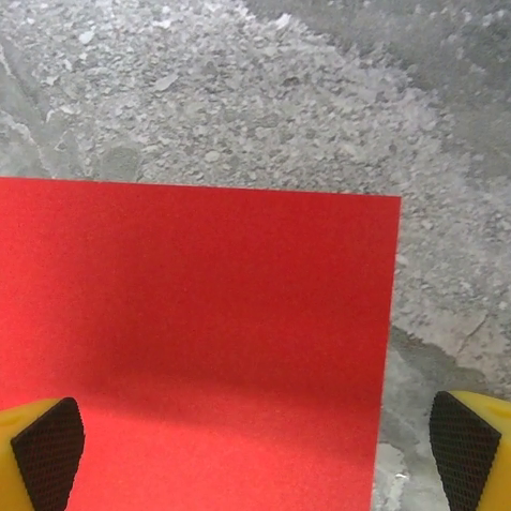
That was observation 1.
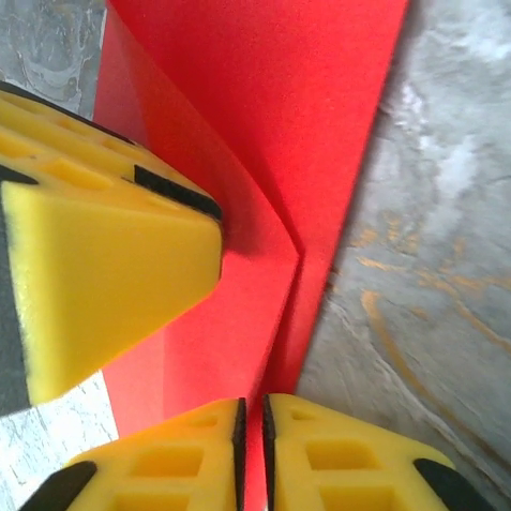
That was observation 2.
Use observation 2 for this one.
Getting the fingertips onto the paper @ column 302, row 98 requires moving 0.01 metres right, 0.07 metres up and 0.02 metres forward.
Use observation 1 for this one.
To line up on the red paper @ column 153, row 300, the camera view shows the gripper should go up.
